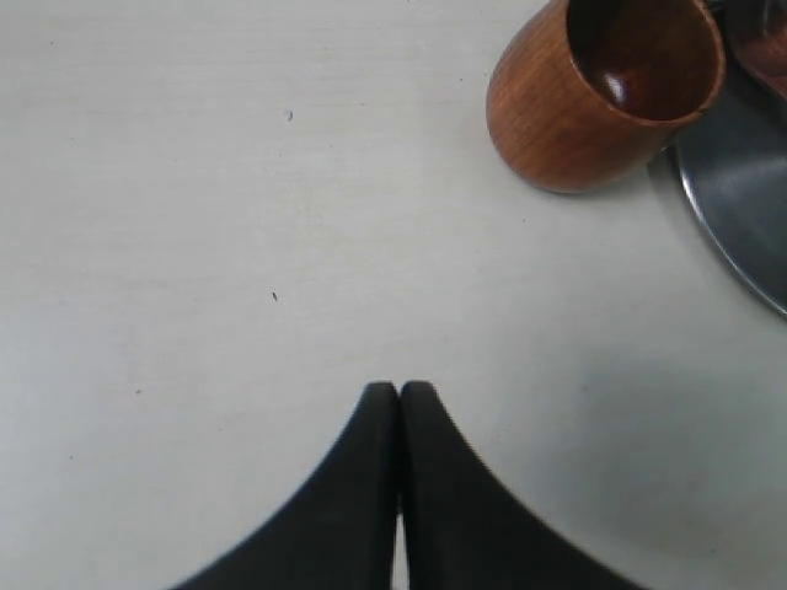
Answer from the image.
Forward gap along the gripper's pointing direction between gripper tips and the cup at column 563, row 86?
122mm

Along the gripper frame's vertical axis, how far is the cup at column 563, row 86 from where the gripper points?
56mm up

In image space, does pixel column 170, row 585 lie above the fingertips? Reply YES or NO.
NO

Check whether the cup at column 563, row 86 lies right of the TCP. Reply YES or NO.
YES

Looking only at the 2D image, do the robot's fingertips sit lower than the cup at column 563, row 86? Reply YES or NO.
YES

